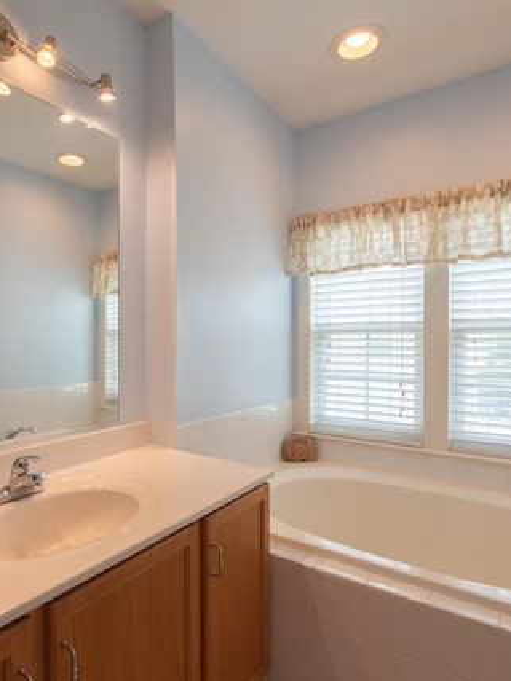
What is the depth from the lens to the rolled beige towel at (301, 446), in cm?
259.0
